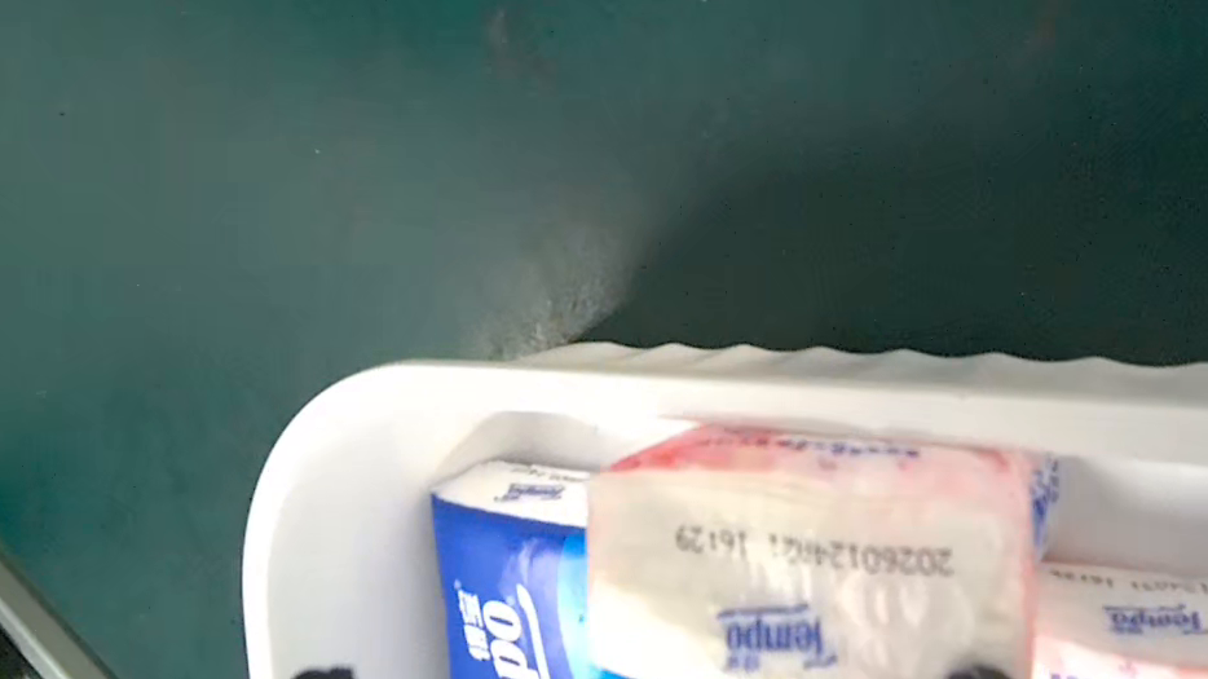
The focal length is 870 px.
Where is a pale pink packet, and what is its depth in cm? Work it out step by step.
Pixel: (811, 569)
Endpoints: (590, 561), (1031, 598)
Size in pixels = sqrt((1031 - 590)**2 + (598 - 561)**2) = 443 px
Physical size ~ 5.4 cm
Distance = focal length * physical size / size in pixels = 870 * 5.4 / 443 = 10.6 cm
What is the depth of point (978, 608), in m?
0.098
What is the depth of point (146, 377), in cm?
27.9
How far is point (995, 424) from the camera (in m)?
0.113
